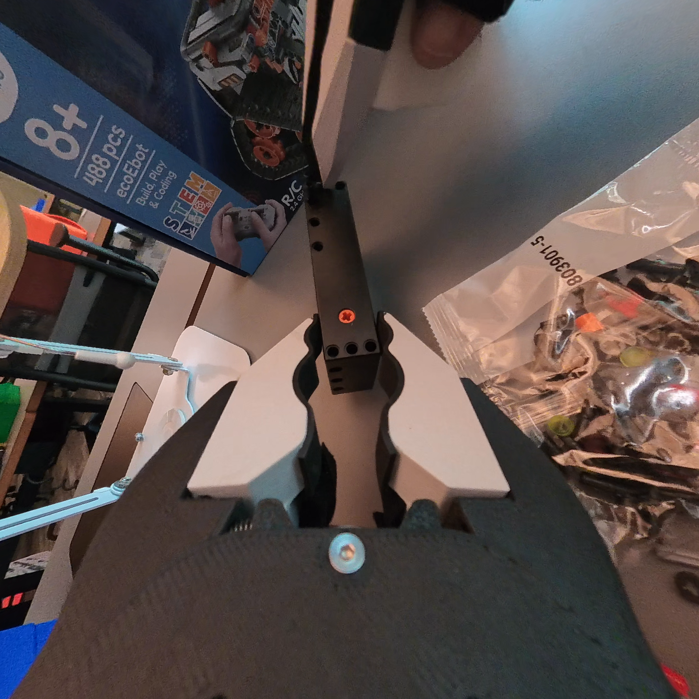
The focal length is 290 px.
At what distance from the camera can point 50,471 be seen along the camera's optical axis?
10.121 feet

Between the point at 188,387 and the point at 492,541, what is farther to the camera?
the point at 188,387

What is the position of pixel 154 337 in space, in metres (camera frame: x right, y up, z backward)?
(-0.274, 0.017, -0.414)

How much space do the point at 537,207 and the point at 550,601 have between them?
0.536 ft

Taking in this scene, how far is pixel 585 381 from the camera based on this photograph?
11.2 centimetres

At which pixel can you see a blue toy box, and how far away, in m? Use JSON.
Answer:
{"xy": [125, 166], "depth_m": 0.180}

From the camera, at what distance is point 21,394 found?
1.37m

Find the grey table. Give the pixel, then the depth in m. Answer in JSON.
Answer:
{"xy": [492, 158], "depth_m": 0.169}

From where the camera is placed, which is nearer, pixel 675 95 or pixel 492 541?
pixel 492 541

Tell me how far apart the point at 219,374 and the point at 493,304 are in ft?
0.80

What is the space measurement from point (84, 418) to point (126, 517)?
3178 millimetres

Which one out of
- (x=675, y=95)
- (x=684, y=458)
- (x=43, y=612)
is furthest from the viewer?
(x=43, y=612)

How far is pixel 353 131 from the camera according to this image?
11.5 centimetres

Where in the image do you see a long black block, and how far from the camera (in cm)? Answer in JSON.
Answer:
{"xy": [342, 287], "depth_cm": 13.1}

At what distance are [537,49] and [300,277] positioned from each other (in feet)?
0.67

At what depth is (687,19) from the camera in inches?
5.05

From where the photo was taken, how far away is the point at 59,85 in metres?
0.15

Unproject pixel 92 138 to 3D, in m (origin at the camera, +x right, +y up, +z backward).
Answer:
(-0.144, 0.118, -0.164)

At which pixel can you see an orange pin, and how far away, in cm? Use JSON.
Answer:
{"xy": [346, 316], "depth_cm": 12.6}

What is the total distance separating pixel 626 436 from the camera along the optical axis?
101 mm

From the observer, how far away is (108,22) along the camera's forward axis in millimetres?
142
